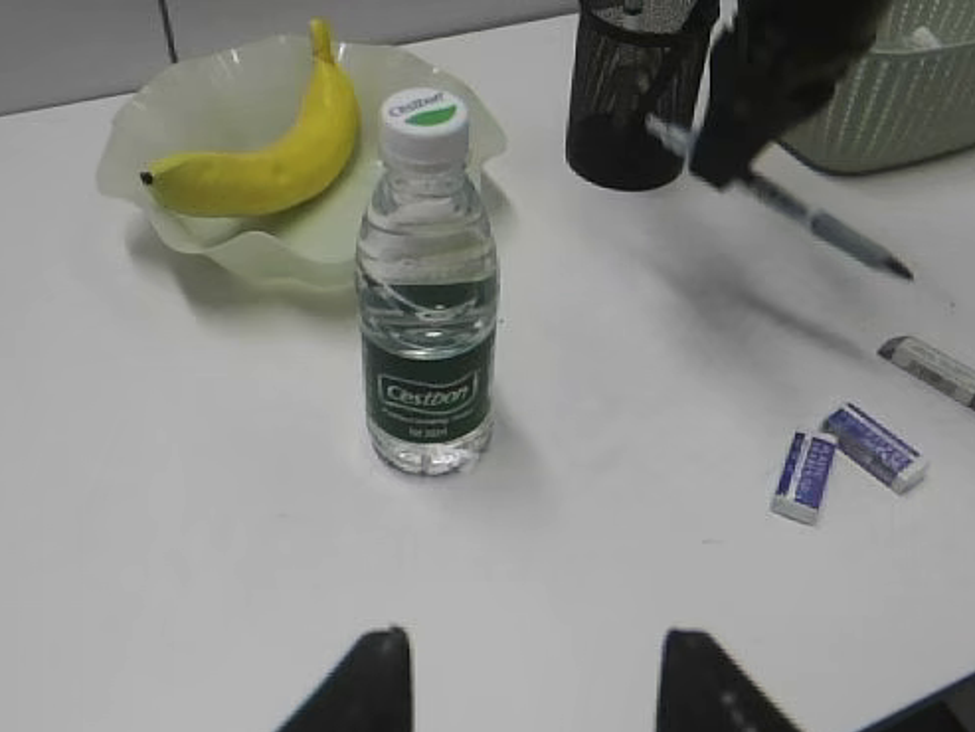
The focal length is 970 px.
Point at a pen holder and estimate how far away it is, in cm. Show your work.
Location: (637, 50)
Endpoints: (573, 85), (695, 98)
Size in the image = sqrt((695 - 573)^2 + (98 - 85)^2) = 123 px
Real size: about 7.2 cm
Distance from the camera = focal length * real size / size in the image = 970 * 7.2 / 123 = 56.8 cm
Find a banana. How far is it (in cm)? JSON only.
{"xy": [267, 179], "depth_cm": 53.1}
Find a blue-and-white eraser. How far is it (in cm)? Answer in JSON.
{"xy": [809, 463], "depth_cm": 45.3}
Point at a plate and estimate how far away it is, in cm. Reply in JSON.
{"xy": [228, 99], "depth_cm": 58.6}
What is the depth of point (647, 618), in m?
0.41
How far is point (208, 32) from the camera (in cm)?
65.3
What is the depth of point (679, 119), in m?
0.59
